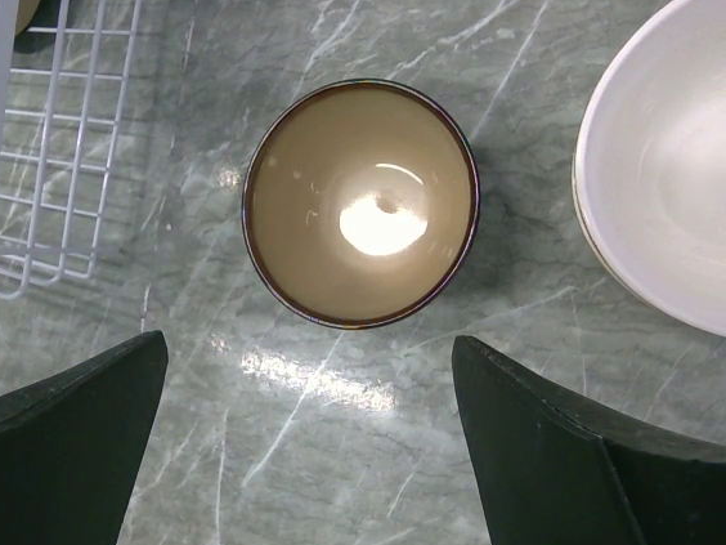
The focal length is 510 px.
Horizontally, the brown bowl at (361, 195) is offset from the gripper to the right.
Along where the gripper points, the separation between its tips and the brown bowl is 13 centimeters.
